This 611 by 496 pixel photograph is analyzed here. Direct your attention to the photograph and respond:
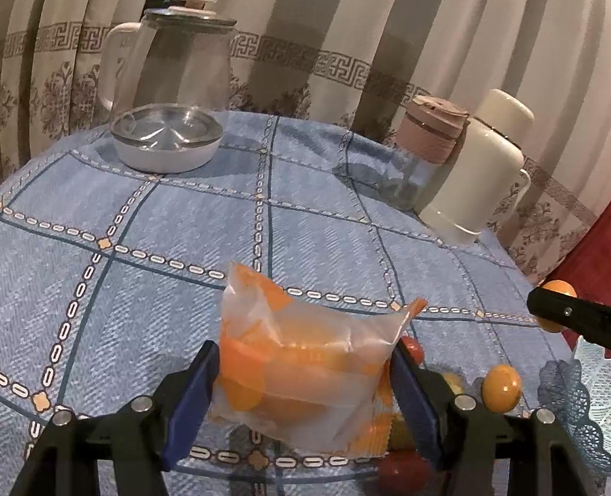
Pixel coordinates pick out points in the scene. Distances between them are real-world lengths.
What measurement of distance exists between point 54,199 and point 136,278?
12.9 centimetres

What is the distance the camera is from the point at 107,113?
31.3 cm

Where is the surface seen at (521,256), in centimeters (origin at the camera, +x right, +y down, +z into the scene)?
(66.2, 1.5, 73.7)

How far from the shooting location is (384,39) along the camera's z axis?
0.446m

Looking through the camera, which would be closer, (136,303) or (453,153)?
(136,303)

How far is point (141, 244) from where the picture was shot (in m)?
0.210

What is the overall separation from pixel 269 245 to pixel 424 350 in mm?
162

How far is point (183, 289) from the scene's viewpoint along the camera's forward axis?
19.6 cm

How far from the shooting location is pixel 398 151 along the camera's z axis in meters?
0.405

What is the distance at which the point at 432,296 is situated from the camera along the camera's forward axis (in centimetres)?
28.5

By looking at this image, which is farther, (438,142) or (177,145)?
(438,142)

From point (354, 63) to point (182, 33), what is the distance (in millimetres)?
277

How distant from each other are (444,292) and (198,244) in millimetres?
253

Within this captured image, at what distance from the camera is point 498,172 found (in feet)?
1.154

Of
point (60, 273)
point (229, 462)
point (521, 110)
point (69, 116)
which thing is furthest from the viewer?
point (69, 116)

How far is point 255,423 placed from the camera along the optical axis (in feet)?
0.291

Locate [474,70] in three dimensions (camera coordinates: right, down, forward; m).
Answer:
(0.333, -0.358, 0.445)

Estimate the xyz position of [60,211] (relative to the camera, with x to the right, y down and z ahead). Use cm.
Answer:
(-21.1, -3.5, 19.1)

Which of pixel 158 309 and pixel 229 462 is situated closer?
pixel 229 462

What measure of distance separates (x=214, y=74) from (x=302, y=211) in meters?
0.207

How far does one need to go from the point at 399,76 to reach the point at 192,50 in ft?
1.273

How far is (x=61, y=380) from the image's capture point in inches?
4.40

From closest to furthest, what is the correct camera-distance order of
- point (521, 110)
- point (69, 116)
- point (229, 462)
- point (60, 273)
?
1. point (229, 462)
2. point (60, 273)
3. point (521, 110)
4. point (69, 116)
